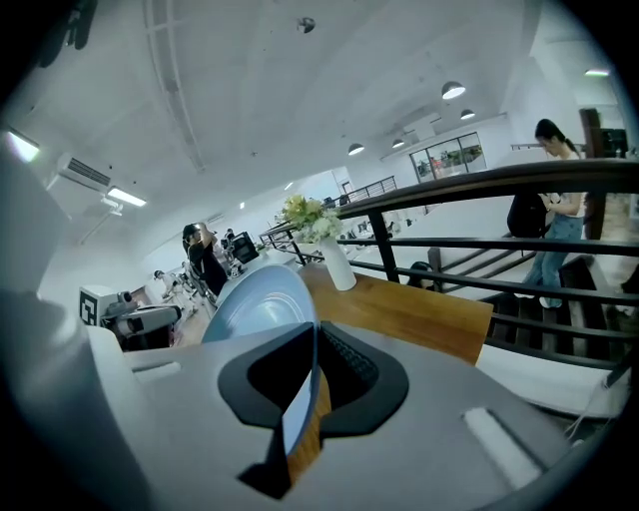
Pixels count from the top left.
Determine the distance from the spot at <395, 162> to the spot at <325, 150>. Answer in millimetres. About 3602 millimetres
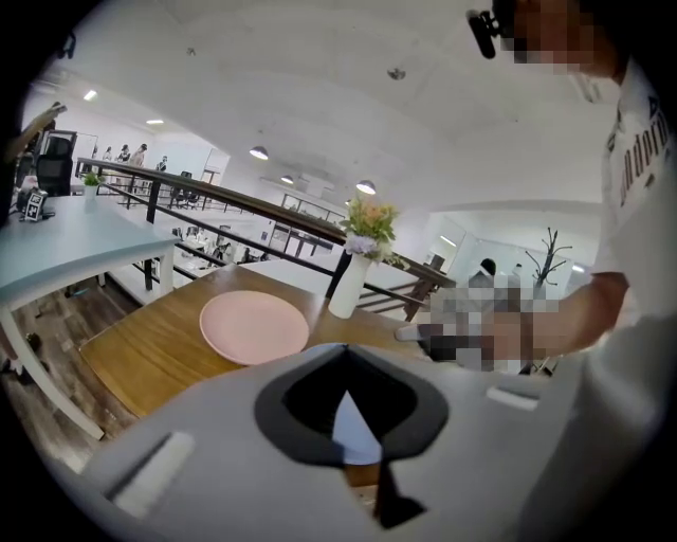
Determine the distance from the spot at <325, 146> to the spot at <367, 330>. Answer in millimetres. About 5196 millimetres
